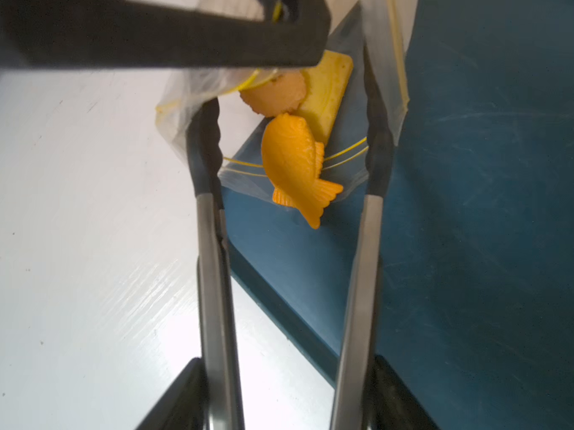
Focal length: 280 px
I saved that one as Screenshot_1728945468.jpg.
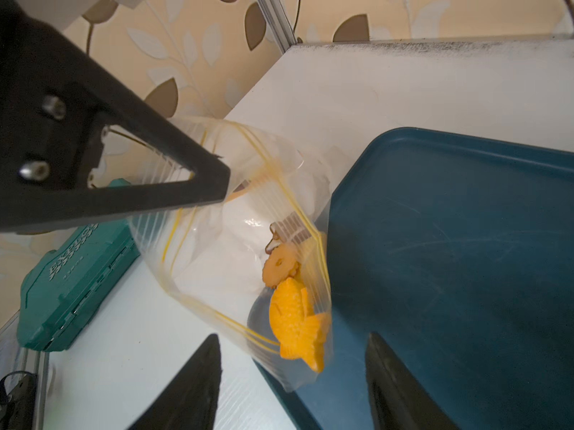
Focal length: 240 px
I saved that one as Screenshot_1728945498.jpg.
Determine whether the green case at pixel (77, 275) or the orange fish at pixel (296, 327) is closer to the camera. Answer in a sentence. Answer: The nearer to the camera, of the green case at pixel (77, 275) and the orange fish at pixel (296, 327), is the orange fish.
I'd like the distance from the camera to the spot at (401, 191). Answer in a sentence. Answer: Relative to the camera, the spot at (401, 191) sits at a depth of 23 cm.
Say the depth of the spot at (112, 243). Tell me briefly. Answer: The spot at (112, 243) sits 37 cm from the camera.
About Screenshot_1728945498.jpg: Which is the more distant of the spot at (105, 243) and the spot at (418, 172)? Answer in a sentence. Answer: Of the spot at (105, 243) and the spot at (418, 172), the one farther from the camera is the spot at (105, 243).
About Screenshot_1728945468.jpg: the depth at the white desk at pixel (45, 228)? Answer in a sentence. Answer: The picture puts the white desk at pixel (45, 228) at a depth of 22 cm.
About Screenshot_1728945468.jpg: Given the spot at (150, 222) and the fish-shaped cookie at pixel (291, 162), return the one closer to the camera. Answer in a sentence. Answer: For the spot at (150, 222) versus the fish-shaped cookie at pixel (291, 162), closer to the camera is the fish-shaped cookie at pixel (291, 162).
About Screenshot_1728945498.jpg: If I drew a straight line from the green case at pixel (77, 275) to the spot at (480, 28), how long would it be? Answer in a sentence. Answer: Going straight from the green case at pixel (77, 275) to the spot at (480, 28) covers 64 cm.
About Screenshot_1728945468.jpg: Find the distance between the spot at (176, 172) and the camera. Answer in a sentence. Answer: Seen from the camera, the spot at (176, 172) lies at a depth of 20 cm.
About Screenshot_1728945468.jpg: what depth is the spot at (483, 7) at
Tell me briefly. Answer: The depth of the spot at (483, 7) is 18 cm.
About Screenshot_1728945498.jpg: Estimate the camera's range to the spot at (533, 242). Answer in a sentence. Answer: The z-distance from the camera to the spot at (533, 242) is 17 cm.
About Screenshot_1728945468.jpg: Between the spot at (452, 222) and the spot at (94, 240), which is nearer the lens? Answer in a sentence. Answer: Of the spot at (452, 222) and the spot at (94, 240), the one nearer the lens is the spot at (452, 222).
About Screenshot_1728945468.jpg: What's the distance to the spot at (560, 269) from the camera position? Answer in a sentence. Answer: The spot at (560, 269) has a depth from the camera of 15 cm.
